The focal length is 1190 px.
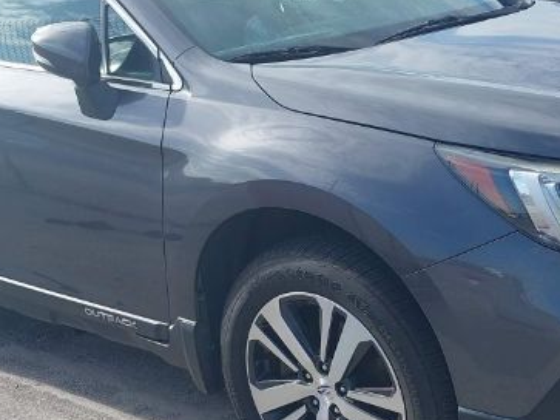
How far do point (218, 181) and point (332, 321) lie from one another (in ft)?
1.67

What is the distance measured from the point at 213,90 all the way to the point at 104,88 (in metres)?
0.42

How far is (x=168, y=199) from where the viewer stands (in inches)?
134

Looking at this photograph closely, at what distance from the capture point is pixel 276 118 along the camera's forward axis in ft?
10.5

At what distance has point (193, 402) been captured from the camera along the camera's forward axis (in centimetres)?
417

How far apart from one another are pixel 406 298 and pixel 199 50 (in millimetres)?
1036

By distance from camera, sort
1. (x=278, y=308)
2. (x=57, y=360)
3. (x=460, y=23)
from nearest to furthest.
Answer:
(x=278, y=308), (x=460, y=23), (x=57, y=360)

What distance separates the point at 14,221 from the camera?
3.96 m

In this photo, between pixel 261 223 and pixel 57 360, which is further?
pixel 57 360

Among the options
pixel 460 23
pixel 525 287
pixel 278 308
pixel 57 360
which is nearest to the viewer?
pixel 525 287

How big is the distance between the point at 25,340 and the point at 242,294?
1.98 metres

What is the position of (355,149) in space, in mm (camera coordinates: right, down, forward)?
(192, -155, 3005)

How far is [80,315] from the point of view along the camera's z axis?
3884mm

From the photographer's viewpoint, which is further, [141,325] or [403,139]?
[141,325]

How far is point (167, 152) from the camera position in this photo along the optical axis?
341cm

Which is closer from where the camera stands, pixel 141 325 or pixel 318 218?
pixel 318 218

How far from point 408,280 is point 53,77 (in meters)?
1.51

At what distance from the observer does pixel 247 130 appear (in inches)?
127

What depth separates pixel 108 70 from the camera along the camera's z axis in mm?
3660

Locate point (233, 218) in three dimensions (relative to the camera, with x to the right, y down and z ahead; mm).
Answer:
(-127, 23, 3270)

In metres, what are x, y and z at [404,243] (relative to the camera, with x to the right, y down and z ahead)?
(0.30, 0.08, 2.85)

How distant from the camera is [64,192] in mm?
3726

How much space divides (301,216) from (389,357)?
0.47 metres
